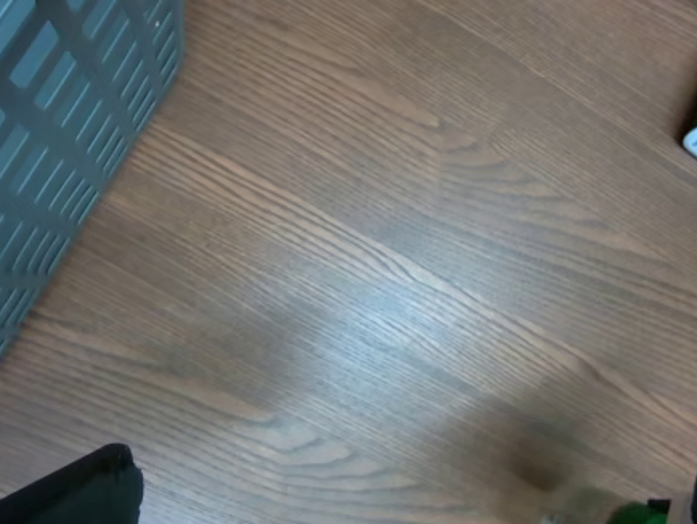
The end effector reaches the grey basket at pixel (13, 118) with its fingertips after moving 14 cm to the left, 4 cm up and 14 cm forward.
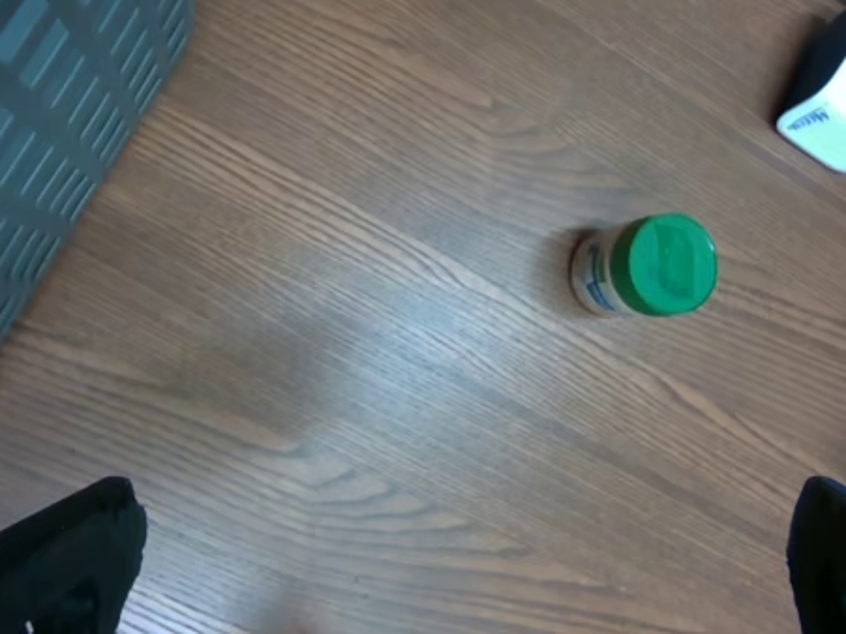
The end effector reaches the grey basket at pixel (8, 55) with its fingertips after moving 14 cm to the left, 6 cm up and 14 cm forward.
